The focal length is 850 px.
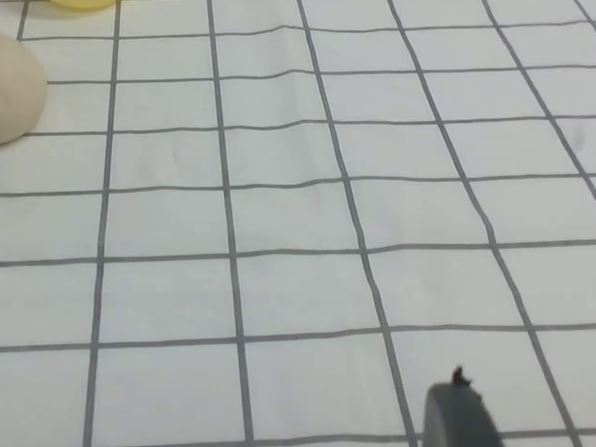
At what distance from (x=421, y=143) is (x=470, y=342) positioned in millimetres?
109

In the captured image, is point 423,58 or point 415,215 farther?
point 423,58

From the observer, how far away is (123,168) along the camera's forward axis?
34.5cm

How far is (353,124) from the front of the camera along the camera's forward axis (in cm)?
37.6

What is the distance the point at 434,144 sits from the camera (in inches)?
14.48

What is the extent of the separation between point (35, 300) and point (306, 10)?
0.232 metres

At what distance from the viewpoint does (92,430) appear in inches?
9.86

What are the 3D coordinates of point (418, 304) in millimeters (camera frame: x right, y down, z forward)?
(41, 28, 298)

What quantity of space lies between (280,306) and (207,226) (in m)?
0.048

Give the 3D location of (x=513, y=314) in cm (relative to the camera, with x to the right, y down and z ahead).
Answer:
(7.2, 3.1, 29.7)

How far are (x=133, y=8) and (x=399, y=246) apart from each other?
0.213 m

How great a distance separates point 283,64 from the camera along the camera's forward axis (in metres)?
0.409

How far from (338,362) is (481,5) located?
25.5 centimetres

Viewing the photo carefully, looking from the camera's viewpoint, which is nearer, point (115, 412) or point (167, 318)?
point (115, 412)

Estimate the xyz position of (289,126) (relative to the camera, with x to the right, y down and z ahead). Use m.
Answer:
(-0.004, -0.042, 0.372)

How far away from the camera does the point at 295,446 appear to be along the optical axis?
0.826ft

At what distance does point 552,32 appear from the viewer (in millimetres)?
440

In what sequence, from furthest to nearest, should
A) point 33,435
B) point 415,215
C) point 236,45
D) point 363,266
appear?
point 236,45, point 415,215, point 363,266, point 33,435

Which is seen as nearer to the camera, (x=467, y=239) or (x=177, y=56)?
(x=467, y=239)

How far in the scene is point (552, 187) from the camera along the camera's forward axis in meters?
0.350

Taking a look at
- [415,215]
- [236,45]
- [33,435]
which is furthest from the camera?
[236,45]

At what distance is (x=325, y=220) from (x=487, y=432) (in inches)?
9.05

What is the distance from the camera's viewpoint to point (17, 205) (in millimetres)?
324
